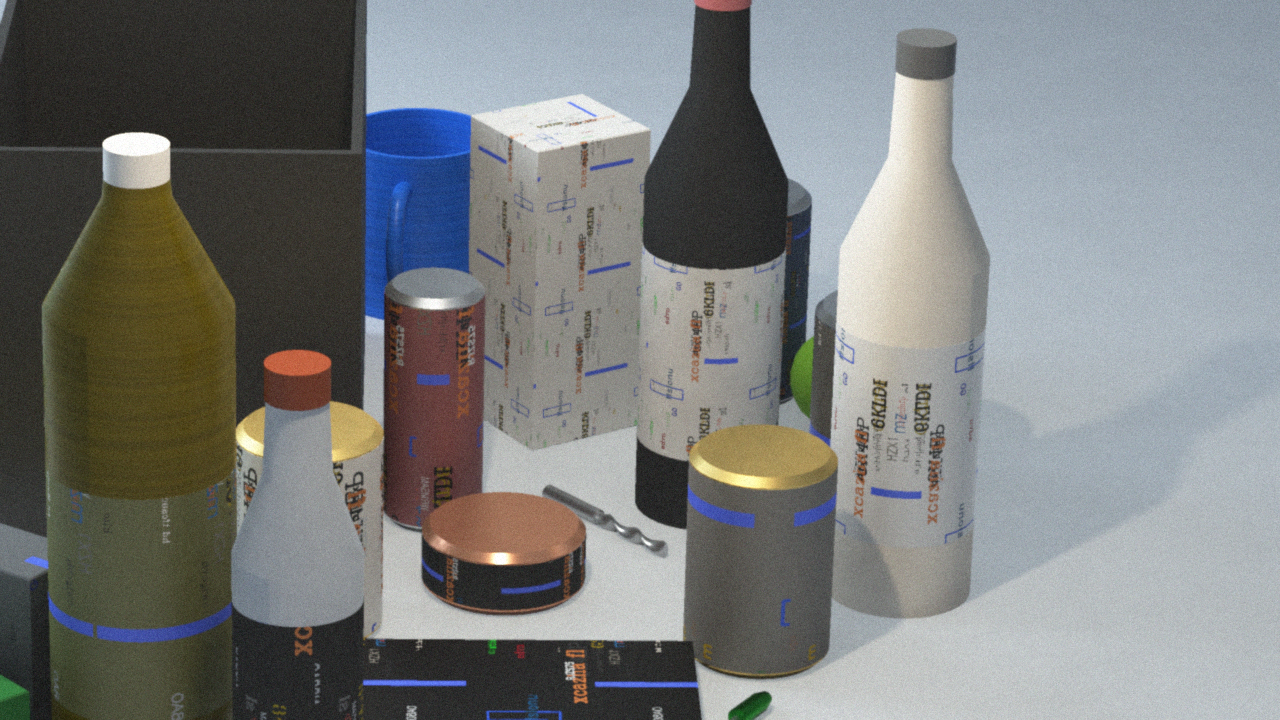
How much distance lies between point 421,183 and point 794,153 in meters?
0.401

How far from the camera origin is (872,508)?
230.2 centimetres

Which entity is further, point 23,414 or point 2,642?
point 23,414

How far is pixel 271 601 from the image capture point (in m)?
2.026

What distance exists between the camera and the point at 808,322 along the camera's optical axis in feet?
8.844

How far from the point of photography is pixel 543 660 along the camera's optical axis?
2.230 m

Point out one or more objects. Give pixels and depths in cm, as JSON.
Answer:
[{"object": "box", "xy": [559, 266], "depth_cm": 247.4}, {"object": "bottle", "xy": [297, 563], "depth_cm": 202.0}]

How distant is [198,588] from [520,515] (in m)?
0.295

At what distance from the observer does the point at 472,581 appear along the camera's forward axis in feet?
7.551

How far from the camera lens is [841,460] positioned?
7.573 ft

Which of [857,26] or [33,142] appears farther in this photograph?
[857,26]

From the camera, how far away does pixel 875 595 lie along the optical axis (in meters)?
2.319

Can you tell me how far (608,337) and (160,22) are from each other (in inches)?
12.59

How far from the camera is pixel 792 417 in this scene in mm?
2561

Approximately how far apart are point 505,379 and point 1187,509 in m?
0.384

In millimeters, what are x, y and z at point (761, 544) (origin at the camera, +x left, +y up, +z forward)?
(-60, -91, 2219)

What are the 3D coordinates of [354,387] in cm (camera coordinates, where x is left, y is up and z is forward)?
(14.8, -1.4, 234.9)

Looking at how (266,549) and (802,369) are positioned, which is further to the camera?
(802,369)
